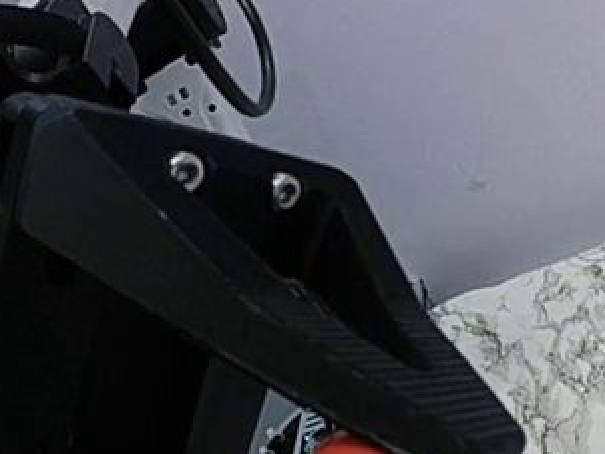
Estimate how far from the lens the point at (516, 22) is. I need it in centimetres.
Roughly 63.9 centimetres from the viewpoint.
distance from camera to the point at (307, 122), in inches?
I'd say 28.0 inches.
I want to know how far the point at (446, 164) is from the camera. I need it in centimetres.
Maybe 70.6 centimetres.
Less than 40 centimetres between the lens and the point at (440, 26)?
No.
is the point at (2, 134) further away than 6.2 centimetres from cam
Yes.
